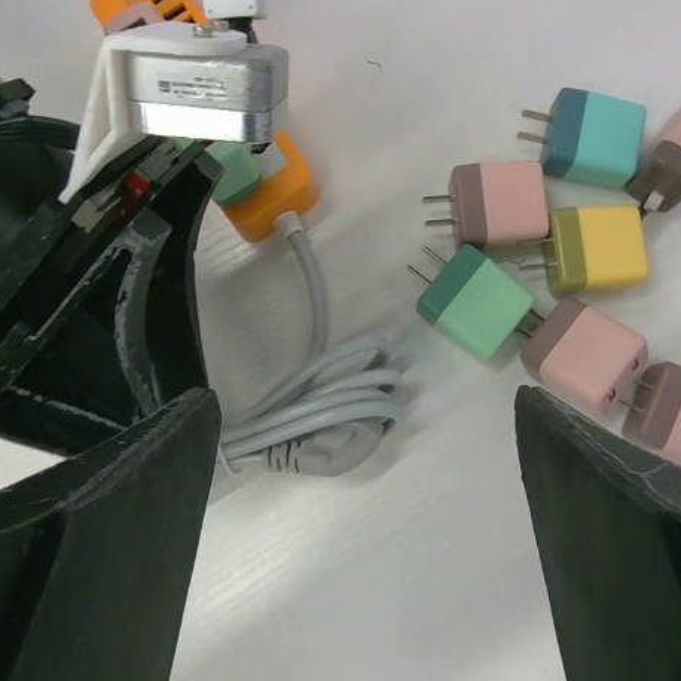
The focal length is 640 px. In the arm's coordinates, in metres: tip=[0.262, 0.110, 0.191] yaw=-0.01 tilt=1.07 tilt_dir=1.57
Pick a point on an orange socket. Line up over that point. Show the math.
Orange socket: pixel (275, 194)
Where the gripper would land: (373, 421)
Gap right in the image ≈ -0.049 m
Gap up in the image ≈ 0.113 m
Image right, in the arm's axes = (cos(yaw), sin(yaw)) = (cos(-0.01), sin(-0.01)) = (1.000, -0.010)
Image up, in the arm's axes = (-sin(yaw), cos(yaw)) = (0.010, 1.000)
Move = gap right × image right + gap up × image up = -0.049 × (1.000, -0.010) + 0.113 × (0.010, 1.000) = (-0.048, 0.113) m
Goal = tip + move = (0.262, 0.110) + (-0.048, 0.113) = (0.214, 0.223) m
Length of the move = √((-0.048)² + 0.113²) = 0.123 m
Already lined up (within 0.02 m)? 0.123 ≥ 0.02, so no
